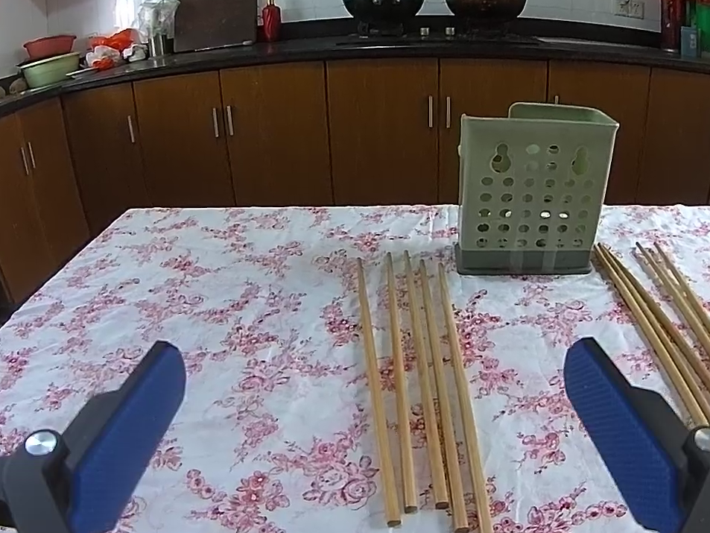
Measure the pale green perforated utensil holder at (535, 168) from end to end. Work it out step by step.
Physical size ≈ 15.3 cm
Edge pixels: (534, 273), (539, 103)
Size in the image = √((539 - 534)² + (273 - 103)²) = 170 px
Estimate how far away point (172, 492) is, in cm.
19.6
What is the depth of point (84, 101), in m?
1.52
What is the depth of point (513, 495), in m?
0.20
